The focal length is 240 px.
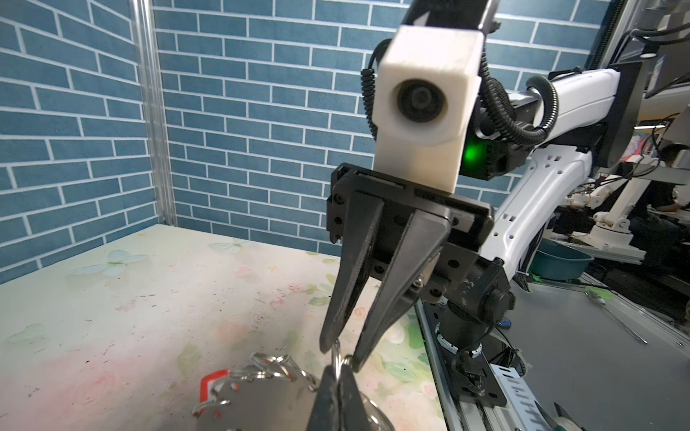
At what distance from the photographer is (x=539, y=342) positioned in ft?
1.48

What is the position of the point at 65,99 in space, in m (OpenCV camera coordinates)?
(-0.527, -0.252, 0.474)

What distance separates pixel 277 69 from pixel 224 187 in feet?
1.09

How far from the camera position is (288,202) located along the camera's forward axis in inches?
27.43

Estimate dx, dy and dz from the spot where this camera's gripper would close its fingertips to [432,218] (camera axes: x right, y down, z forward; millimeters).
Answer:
(50, -59, 29)

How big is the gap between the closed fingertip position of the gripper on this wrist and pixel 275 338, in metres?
0.31

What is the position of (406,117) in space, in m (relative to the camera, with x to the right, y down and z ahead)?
(0.028, -0.044, 0.096)

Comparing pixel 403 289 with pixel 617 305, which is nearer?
pixel 403 289

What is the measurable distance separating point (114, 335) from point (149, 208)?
0.47 meters

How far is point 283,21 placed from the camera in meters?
0.55

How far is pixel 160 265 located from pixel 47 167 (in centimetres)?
26.0

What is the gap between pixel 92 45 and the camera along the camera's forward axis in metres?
0.51

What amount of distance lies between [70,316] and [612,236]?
156.8 centimetres

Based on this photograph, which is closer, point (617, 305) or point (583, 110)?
point (583, 110)

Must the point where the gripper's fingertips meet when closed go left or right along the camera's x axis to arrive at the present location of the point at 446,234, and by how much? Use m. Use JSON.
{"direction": "right", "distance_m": 0.056}

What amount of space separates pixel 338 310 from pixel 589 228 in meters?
1.43

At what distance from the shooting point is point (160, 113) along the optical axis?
2.149 ft

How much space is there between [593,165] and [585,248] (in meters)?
0.84

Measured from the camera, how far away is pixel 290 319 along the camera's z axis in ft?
1.37

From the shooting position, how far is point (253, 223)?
73.8cm

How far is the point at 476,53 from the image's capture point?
8.1 centimetres

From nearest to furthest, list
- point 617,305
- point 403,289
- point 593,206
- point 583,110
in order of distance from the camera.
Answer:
point 403,289 → point 583,110 → point 617,305 → point 593,206

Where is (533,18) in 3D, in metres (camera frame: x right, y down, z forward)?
(0.397, -0.408, 0.488)

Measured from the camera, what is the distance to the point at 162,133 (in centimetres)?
67.1

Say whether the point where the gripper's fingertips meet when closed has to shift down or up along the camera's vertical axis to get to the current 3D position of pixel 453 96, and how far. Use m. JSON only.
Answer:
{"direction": "up", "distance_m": 0.095}

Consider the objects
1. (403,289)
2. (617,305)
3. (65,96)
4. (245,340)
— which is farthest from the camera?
(617,305)
